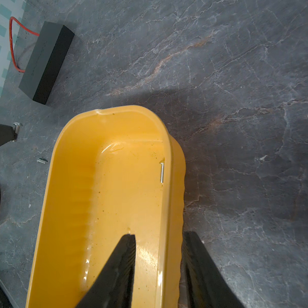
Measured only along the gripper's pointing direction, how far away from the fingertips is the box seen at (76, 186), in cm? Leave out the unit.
13.7
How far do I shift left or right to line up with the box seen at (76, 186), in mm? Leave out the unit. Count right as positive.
-121
